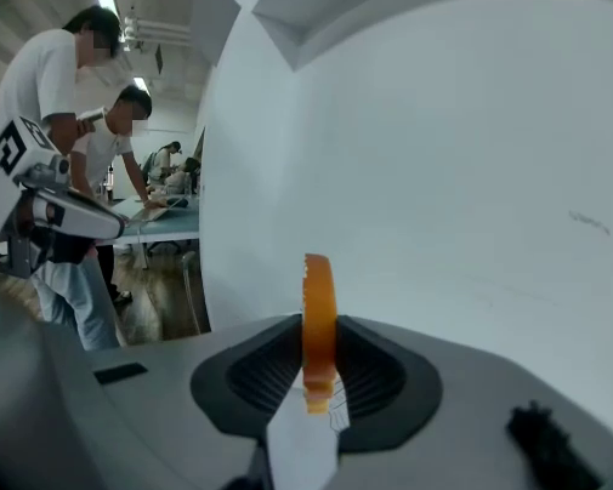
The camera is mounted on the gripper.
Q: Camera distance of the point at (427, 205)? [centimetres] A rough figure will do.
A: 19 centimetres.
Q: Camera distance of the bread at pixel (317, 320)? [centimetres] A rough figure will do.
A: 11 centimetres.
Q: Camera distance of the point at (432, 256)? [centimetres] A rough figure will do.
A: 19 centimetres.
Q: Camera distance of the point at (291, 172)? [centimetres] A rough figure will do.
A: 43 centimetres.
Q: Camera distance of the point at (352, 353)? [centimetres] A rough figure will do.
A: 9 centimetres.
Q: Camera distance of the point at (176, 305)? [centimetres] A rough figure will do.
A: 132 centimetres.
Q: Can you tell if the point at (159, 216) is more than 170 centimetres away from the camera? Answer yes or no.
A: No.
